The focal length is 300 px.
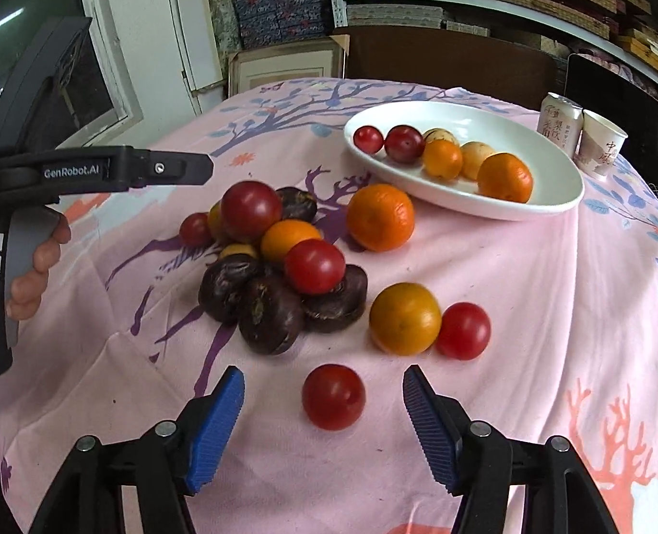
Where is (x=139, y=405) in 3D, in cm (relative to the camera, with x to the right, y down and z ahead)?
(-11.3, 8.0, 13.4)

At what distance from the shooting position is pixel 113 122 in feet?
3.17

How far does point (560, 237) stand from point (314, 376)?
231 mm

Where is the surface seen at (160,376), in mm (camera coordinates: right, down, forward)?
(-101, 63, 147)

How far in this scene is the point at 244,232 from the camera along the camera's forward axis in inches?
7.05

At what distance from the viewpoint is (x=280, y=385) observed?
0.466 feet

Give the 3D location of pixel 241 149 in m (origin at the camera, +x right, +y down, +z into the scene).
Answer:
(-0.112, -0.155, 0.352)

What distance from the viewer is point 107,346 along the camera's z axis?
6.43 inches

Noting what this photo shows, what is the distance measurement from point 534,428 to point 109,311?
0.982 feet

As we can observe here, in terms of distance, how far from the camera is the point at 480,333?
0.13m

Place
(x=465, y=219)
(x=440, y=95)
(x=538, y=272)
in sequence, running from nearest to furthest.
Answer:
(x=538, y=272), (x=465, y=219), (x=440, y=95)

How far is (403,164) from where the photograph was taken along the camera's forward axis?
263 millimetres

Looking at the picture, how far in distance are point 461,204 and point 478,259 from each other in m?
0.04

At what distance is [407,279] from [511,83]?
43.31 inches

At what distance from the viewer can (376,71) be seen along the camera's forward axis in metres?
1.01

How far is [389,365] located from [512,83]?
3.797ft

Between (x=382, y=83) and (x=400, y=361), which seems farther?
(x=382, y=83)

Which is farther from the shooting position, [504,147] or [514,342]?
[504,147]

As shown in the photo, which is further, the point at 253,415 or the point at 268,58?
the point at 268,58

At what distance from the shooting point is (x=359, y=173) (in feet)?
0.91

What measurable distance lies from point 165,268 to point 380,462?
0.21 meters

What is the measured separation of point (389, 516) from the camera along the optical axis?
9.0cm

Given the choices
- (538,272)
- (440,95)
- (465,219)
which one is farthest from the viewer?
(440,95)
